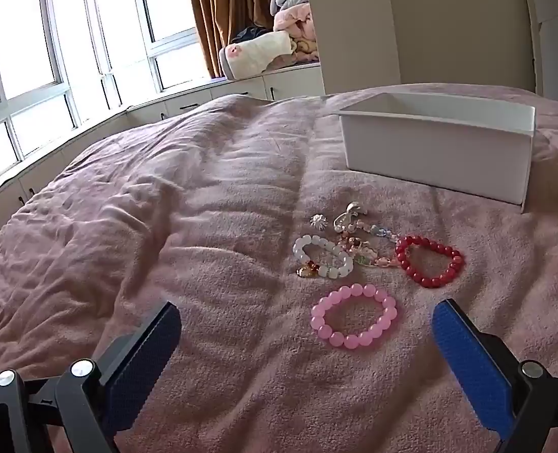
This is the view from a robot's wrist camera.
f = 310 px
Operator: Checking: how far is the empty white box @ [439, 150] from my camera right now? Measure in meters.
Robot: 0.354 metres
Operator: Using depth, how far is the bed @ [149, 246] from the empty white box @ [439, 150]? Measure in meters.
Robot: 0.398 metres
Operator: Judging from the image, how far is the spot at pixel [301, 62] from the spot at pixel [105, 374]? Measure in meters.
Robot: 1.932 metres
Operator: closer one? the bed @ [149, 246] / the spot at pixel [338, 62]
Robot: the bed @ [149, 246]
Operator: Which is closest to the camera between the spot at pixel [105, 374] and the spot at pixel [342, 67]?
Robot: the spot at pixel [105, 374]
Operator: Please estimate how far the spot at pixel [354, 158] lies from the spot at pixel [342, 67]. Measure in meters.
Robot: 1.091 metres
Operator: What is the distance between the spot at pixel [472, 64] and the spot at pixel [498, 206], measured point to point? Measure in meters.
Robot: 1.416 metres
